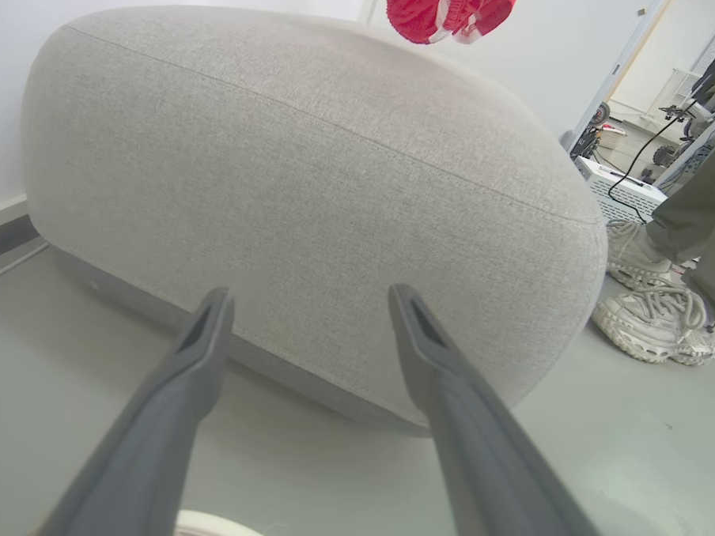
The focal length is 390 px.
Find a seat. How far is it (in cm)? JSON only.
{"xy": [302, 173], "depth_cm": 29.2}
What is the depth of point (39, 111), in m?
0.34
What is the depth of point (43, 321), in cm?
46.9
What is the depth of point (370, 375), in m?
0.35
